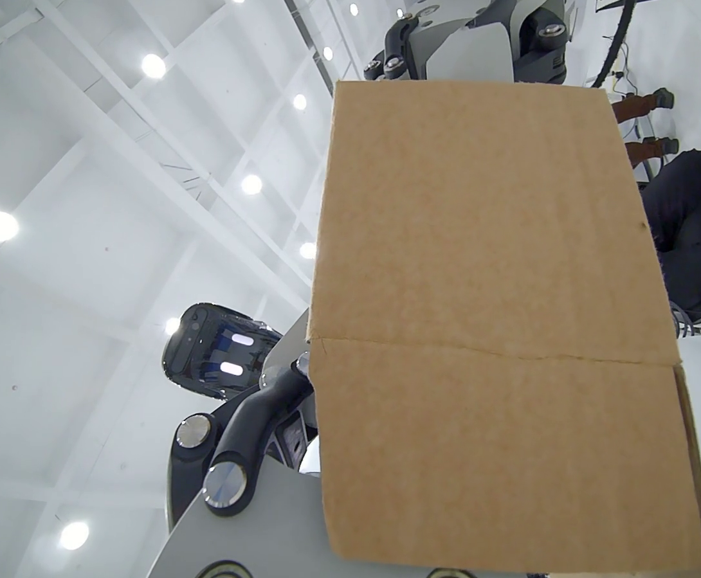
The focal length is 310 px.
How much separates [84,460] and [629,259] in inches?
217.14

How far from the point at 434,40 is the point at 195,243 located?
16.447 ft

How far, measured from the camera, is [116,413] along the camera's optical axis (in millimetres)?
4018

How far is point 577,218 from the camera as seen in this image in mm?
64

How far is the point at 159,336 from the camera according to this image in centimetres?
429.8

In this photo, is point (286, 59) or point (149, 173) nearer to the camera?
point (149, 173)

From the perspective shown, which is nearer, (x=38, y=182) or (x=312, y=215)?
(x=38, y=182)

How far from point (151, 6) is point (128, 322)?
4107 millimetres

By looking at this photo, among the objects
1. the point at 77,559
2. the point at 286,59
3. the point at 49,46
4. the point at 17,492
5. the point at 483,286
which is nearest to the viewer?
the point at 483,286

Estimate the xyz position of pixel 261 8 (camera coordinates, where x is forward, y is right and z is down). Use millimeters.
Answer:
(4686, -1528, -4686)

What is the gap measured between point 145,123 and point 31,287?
237.5cm

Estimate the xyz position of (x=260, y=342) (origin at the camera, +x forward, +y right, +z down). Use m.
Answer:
(0.556, -0.168, 0.095)

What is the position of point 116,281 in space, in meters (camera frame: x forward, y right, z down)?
(3.885, -3.040, -0.087)

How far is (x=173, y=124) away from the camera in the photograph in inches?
160.50

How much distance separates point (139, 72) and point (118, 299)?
294.7cm

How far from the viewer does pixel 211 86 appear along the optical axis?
4.358 metres

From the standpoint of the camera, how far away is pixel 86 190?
3.518 meters

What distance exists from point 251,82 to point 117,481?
6.229m

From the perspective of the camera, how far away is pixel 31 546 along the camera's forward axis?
11.192 feet

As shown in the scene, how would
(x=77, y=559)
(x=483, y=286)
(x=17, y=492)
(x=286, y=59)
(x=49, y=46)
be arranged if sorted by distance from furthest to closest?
1. (x=286, y=59)
2. (x=77, y=559)
3. (x=17, y=492)
4. (x=49, y=46)
5. (x=483, y=286)

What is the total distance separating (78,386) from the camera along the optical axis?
3.733m

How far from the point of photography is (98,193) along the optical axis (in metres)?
3.613

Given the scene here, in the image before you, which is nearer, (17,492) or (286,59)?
(17,492)
